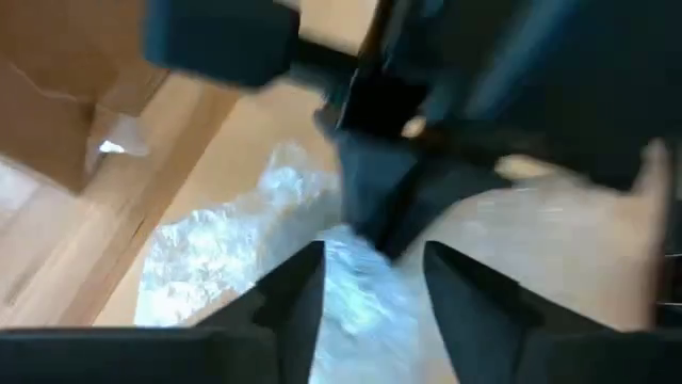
Q1. is the camera less than 56 centimetres away from the spot at pixel column 304, row 120
Format: JSON
A1. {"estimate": true}

Q2. How far from the camera would you say the spot at pixel column 579, row 268 is? [cm] Format: JSON
A2. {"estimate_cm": 30.5}

Q3. what is distance of the spot at pixel column 561, row 217 to the camera
[cm] Format: JSON
A3. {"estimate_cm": 31.8}

Q4. What depth would a depth sensor at the camera report for the spot at pixel column 376, row 205? [cm] Format: JSON
A4. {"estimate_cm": 17.3}

Q5. What is the distance between the camera and the spot at pixel column 286, row 325? [cm] Format: JSON
A5. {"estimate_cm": 6.1}

Q6. How much further from the lens than the spot at pixel column 1, row 120 is the spot at pixel column 164, row 284? [cm] Format: JSON
A6. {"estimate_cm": 6.5}

Q7. How much distance lies between the spot at pixel column 1, row 120 and the spot at pixel column 376, row 205, point to point? [cm] Format: JSON
A7. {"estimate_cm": 21.0}

